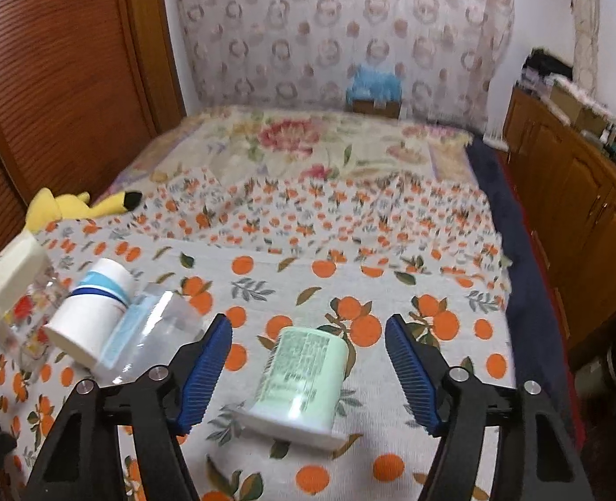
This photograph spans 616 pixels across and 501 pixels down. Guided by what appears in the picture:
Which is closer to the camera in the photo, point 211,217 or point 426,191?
point 211,217

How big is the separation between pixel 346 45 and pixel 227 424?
1.94m

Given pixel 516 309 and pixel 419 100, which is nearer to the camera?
pixel 516 309

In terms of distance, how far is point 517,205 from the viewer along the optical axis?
68.8 centimetres

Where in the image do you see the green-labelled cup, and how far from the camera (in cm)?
[301,386], 12.5 cm

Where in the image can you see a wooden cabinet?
[585,218]

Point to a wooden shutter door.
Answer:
(53,76)

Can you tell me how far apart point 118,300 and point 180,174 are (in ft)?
2.49

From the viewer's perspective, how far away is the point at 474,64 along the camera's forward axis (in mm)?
1202

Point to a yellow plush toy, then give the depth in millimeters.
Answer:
(75,209), 509 millimeters

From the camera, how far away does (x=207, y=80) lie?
5.693 ft

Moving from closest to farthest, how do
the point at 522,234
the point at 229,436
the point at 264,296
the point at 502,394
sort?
the point at 502,394
the point at 229,436
the point at 264,296
the point at 522,234

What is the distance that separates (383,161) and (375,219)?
0.31 metres

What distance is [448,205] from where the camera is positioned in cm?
68.2

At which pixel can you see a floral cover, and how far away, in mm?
(310, 147), 939 mm

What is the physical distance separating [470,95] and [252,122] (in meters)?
1.43

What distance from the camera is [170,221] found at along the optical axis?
0.64m

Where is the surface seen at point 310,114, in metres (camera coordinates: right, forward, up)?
(0.012, 1.151, 0.624)

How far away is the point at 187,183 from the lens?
2.514 feet

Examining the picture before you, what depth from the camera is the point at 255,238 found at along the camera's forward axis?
0.63 m

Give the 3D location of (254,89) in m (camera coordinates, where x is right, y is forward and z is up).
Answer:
(-0.396, 1.753, 1.198)

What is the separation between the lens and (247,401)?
0.542 feet
